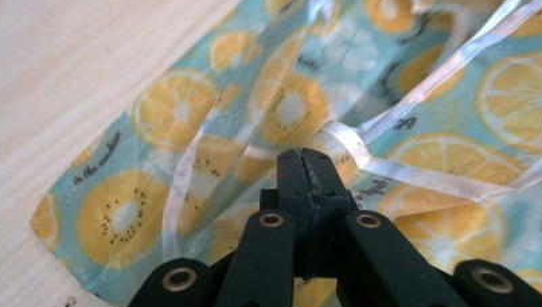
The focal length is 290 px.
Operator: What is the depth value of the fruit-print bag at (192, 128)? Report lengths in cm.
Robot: 17.3cm
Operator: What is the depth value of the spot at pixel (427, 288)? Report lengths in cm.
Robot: 4.7cm
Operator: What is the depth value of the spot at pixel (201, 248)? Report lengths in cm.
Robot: 15.4cm
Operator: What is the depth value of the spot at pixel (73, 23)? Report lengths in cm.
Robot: 20.9cm
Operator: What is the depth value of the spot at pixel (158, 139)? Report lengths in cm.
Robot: 16.7cm
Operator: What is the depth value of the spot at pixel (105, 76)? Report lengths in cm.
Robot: 19.5cm
